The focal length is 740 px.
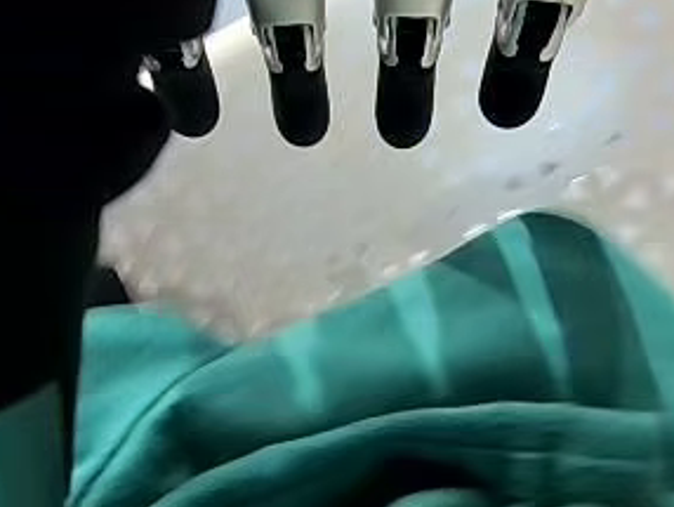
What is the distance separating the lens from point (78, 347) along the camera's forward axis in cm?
7.3

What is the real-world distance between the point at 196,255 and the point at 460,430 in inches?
7.09

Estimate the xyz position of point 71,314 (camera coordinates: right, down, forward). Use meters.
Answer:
(-0.025, 0.006, 0.069)

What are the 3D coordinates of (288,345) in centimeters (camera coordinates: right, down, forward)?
(-0.8, 1.5, 11.7)

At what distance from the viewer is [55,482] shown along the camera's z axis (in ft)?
0.243

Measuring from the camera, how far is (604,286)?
13.2 cm

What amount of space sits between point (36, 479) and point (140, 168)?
32 millimetres

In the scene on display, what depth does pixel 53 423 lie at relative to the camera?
71 mm

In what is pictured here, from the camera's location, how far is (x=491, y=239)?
14.7 cm

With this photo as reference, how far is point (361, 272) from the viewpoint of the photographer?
272mm

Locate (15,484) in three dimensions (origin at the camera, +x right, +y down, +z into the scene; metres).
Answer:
(-0.030, 0.022, 0.069)

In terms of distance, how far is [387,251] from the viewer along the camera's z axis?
0.886ft

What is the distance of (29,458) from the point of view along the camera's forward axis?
0.229 ft

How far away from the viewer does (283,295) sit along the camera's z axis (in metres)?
0.275
